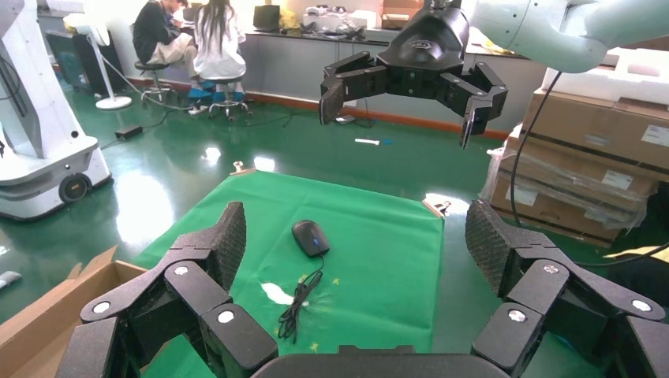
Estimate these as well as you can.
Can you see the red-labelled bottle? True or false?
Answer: False.
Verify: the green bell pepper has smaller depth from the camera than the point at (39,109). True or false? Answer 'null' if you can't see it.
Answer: null
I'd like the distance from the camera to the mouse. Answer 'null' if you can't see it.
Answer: Around 71 cm.
